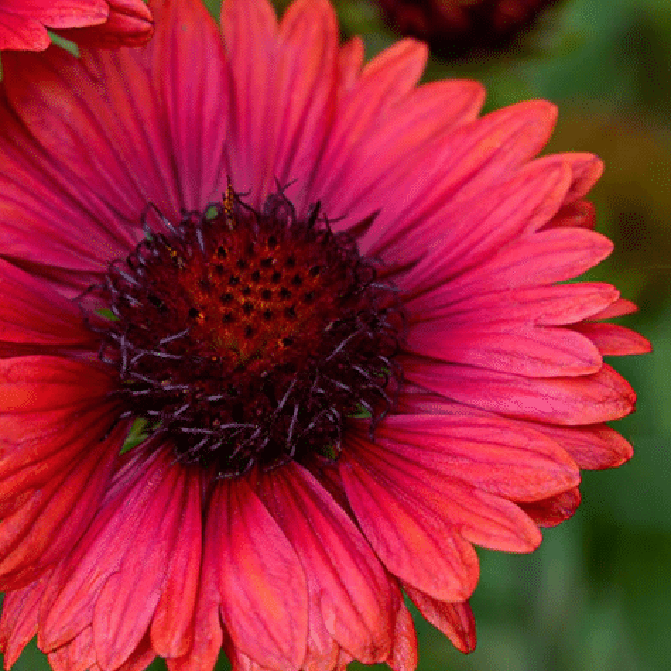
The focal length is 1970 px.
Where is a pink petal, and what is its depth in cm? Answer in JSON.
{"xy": [527, 392], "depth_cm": 18.5}
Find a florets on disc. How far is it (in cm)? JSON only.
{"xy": [250, 334], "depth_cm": 19.8}
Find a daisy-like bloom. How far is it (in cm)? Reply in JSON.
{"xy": [250, 343], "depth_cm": 19.8}
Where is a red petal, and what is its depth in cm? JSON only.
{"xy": [21, 403], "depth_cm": 17.6}
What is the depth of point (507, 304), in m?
0.192
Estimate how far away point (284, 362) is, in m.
0.197
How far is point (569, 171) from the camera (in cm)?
19.2
